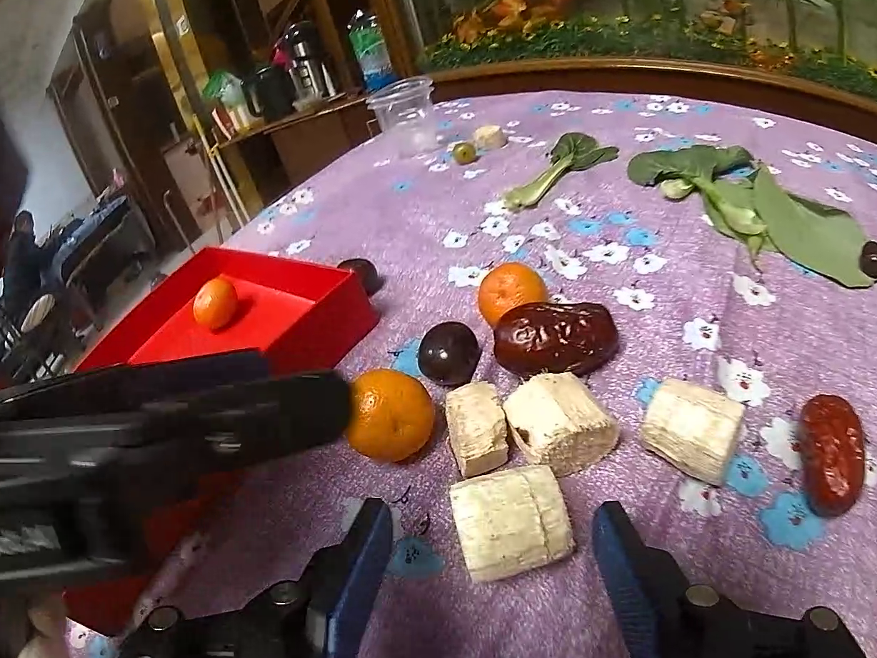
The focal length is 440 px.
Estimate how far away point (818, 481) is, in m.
0.114
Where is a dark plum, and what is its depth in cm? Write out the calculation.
Position in the image: (448, 353)
Endpoints: (435, 383), (463, 324)
Size in the image = √((463 - 435)² + (383 - 324)²) = 65 px
True size ≈ 2.8 cm
Depth = focal length × true size / size in the image = 440 × 2.8 / 65 = 19.0 cm
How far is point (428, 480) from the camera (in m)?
0.163
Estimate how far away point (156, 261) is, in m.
2.902
